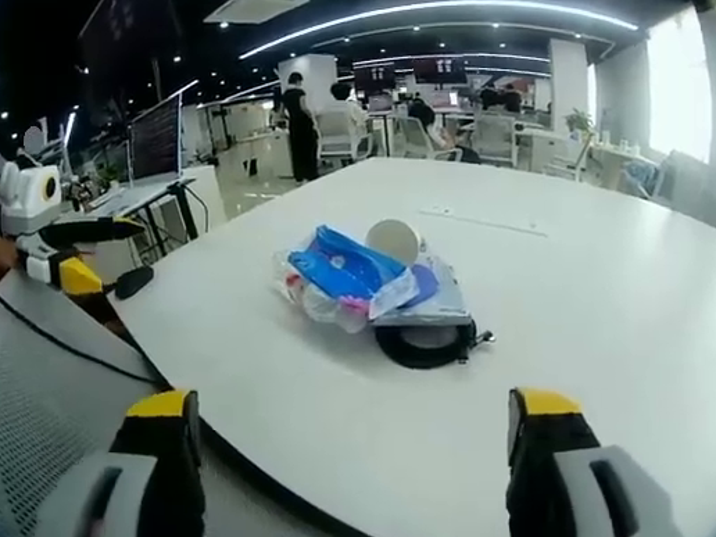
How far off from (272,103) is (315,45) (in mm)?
1530

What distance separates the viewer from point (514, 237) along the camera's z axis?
1.646 ft

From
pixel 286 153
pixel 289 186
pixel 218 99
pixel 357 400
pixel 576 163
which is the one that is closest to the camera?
pixel 357 400

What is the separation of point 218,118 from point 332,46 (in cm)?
277.4

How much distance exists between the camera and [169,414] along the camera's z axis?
76mm

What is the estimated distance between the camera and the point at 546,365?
10.00 inches

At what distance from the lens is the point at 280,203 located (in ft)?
2.61

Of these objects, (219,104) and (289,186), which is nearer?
(289,186)

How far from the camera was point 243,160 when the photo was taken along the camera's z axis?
4.98 metres

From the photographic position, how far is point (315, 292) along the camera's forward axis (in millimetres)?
337

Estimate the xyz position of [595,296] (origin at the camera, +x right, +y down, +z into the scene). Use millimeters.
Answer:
(355, 41, 329)

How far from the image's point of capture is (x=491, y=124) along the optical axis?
2.64 metres

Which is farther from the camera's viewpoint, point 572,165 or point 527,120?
point 527,120

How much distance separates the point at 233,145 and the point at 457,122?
4284 millimetres

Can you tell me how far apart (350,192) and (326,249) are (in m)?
0.52

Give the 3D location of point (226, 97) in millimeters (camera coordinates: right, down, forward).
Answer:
(-2677, -3522, 4845)

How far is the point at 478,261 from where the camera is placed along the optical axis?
0.45 m
